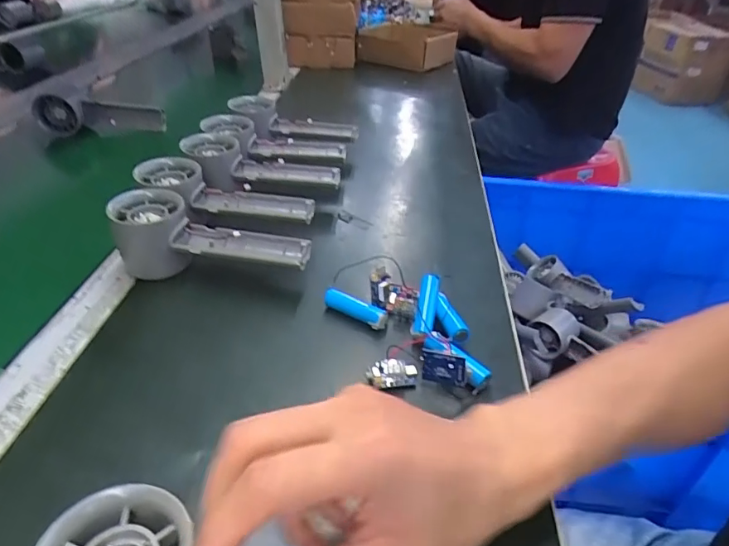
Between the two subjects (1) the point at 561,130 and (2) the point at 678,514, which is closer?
(2) the point at 678,514

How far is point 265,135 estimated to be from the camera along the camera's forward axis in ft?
1.927

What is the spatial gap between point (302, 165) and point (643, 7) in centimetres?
99.5

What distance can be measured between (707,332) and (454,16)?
109.0 cm

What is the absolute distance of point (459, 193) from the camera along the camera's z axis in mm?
536

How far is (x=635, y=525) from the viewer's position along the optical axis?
46.0 cm

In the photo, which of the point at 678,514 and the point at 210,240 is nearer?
the point at 210,240

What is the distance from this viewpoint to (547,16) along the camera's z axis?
3.446 ft

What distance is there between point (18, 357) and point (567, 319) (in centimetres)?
62.6

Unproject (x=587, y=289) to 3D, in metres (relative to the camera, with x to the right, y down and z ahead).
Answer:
(0.318, 0.023, 0.708)

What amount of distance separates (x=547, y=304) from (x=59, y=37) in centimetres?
139.2

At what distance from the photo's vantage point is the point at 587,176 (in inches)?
51.48

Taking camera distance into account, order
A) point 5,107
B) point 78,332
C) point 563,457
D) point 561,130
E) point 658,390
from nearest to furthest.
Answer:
point 563,457 → point 658,390 → point 78,332 → point 5,107 → point 561,130

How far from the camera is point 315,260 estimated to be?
1.469ft

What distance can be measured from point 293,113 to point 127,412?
62.0 cm

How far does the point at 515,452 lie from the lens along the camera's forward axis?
0.743 feet

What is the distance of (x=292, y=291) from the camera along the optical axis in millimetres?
425

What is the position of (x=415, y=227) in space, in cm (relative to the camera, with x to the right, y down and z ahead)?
(5.0, -4.4, 48.2)

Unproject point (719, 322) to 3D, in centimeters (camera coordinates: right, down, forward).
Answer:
(22.3, 3.1, 31.2)

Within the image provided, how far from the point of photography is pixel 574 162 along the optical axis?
1.254 m

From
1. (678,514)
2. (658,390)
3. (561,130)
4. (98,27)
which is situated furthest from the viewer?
(98,27)

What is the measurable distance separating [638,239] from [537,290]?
26.6cm

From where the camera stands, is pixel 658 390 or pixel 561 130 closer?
pixel 658 390
